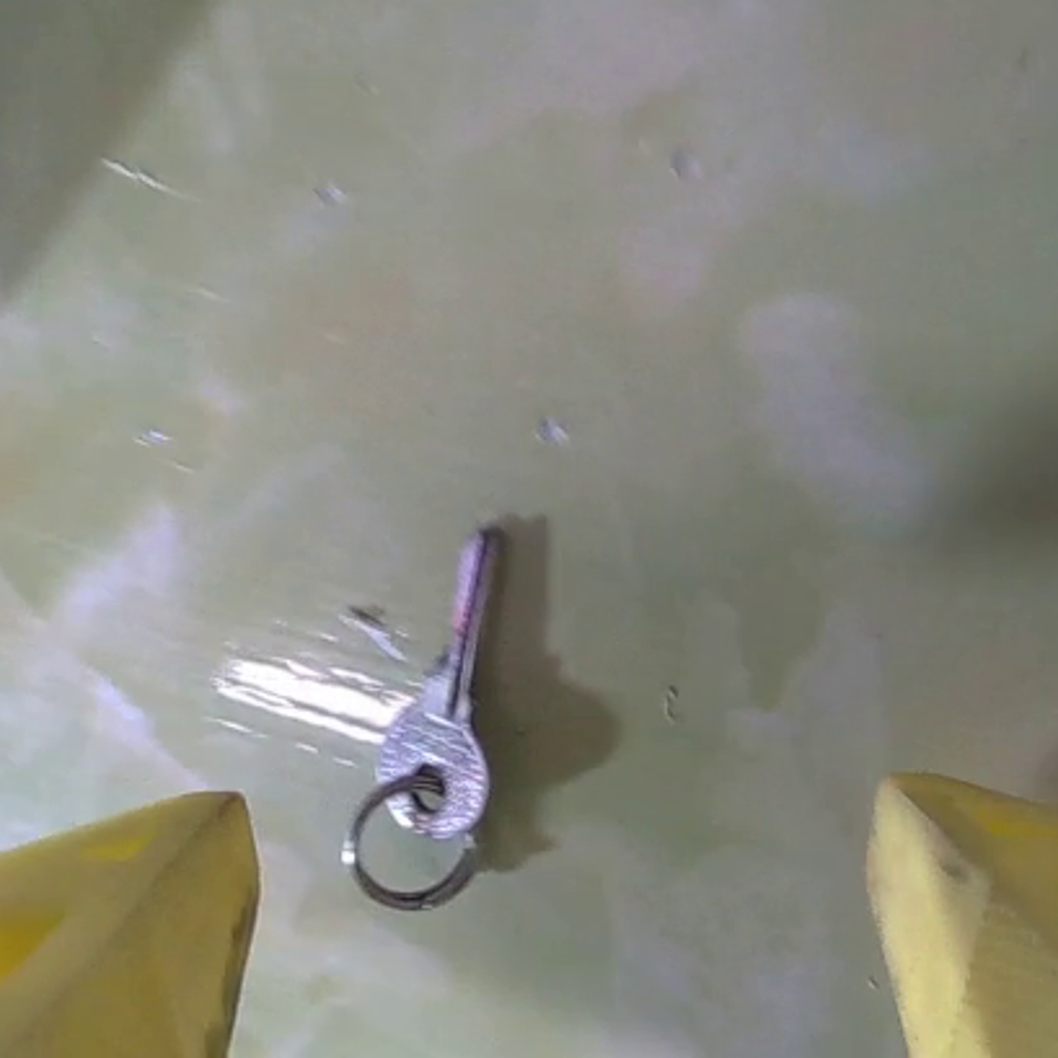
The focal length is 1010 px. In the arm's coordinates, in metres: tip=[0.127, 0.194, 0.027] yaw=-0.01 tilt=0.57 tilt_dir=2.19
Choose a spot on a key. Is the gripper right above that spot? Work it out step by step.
Key: pixel (435, 741)
Going straight down, the gripper lands at: (616, 777)
Offset right in the picture ≈ -0.020 m
Offset up in the picture ≈ 0.004 m
Picture right, in the arm's axes = (cos(yaw), sin(yaw)) = (cos(-0.01), sin(-0.01)) = (1.000, -0.010)
Picture up, in the arm's axes = (-sin(yaw), cos(yaw)) = (0.010, 1.000)
Move = offset right * picture right + offset up * picture up = -0.020 * (1.000, -0.010) + 0.004 * (0.010, 1.000) = (-0.020, 0.004) m
New position = tip + move = (0.127, 0.194) + (-0.020, 0.004) = (0.107, 0.198) m
Length of the move = sqrt((-0.020)^2 + 0.004^2) = 0.02040 m
Lined up (within 0.02 m)? 0.02040 >= 0.02, so no
